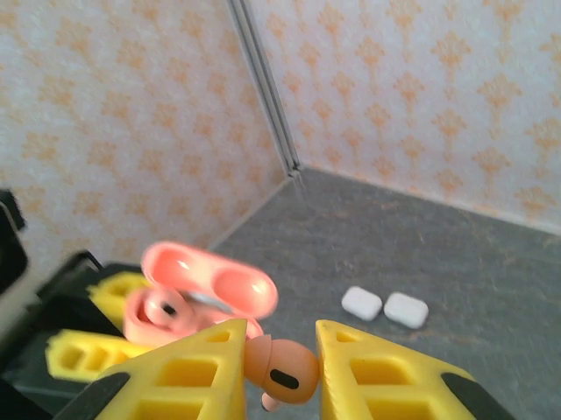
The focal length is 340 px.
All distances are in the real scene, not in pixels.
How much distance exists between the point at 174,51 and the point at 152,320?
0.665m

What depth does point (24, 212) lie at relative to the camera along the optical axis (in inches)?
22.50

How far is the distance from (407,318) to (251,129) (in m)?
0.573

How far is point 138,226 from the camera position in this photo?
0.722 m

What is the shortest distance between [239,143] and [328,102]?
0.240 m

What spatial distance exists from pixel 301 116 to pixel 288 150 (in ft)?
0.389

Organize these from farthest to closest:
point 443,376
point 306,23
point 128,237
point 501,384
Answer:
point 128,237 > point 306,23 > point 501,384 > point 443,376

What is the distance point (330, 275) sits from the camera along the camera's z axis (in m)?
0.621

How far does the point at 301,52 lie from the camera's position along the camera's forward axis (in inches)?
28.40

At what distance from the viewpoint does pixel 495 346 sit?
451mm

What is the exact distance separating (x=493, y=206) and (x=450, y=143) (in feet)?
0.477

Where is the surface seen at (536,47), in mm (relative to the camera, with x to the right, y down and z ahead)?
(329, -209, 444)

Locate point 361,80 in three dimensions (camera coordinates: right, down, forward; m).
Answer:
(0.150, -0.246, 0.660)

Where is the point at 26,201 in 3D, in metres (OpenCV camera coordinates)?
(-0.431, -0.009, 0.569)

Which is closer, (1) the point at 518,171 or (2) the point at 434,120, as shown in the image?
(1) the point at 518,171

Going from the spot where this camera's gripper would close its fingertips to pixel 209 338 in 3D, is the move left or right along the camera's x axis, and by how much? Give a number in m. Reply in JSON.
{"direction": "left", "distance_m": 0.018}

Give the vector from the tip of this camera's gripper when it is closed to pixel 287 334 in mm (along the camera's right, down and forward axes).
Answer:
(6, 172, 461)

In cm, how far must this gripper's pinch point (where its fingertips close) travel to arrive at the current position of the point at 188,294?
6.7

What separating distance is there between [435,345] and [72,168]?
656 millimetres

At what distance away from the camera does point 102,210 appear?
2.168 feet

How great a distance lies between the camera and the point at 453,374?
2.49 inches

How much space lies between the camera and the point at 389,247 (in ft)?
2.064

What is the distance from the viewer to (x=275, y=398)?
8.7cm

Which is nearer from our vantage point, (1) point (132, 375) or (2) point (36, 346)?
(1) point (132, 375)

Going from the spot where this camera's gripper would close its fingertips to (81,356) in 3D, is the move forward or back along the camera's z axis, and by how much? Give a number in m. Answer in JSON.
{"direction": "forward", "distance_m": 0.051}

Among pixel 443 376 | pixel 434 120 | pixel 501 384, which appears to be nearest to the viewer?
pixel 443 376

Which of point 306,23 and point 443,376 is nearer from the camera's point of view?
point 443,376
